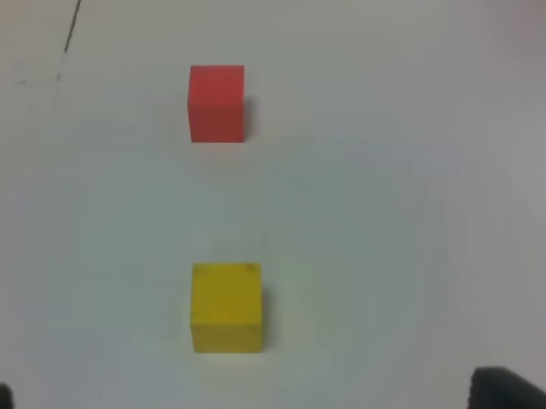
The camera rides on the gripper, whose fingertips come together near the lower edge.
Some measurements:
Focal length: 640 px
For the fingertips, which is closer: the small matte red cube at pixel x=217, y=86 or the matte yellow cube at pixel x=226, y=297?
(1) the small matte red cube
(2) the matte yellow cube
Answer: 2
